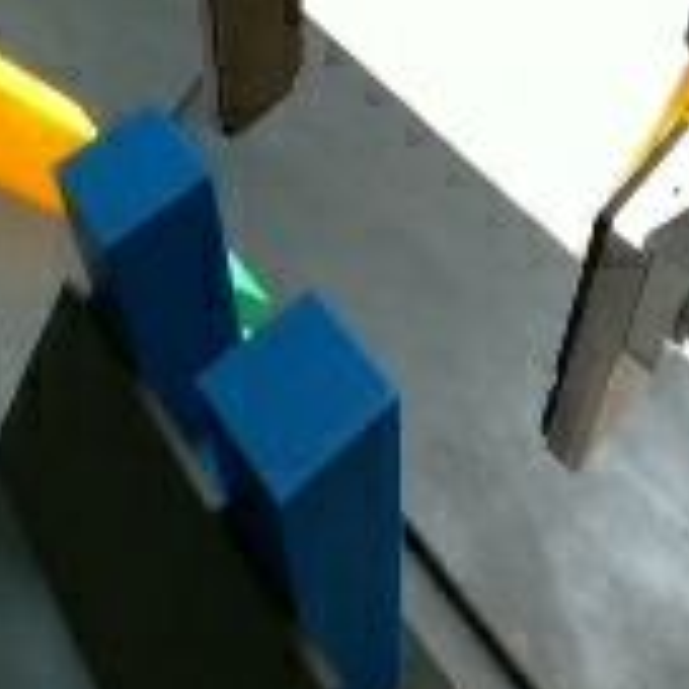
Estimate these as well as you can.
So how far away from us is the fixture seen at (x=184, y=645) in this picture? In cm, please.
18

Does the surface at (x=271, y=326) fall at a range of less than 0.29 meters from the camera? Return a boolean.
True

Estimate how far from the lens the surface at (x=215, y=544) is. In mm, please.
180

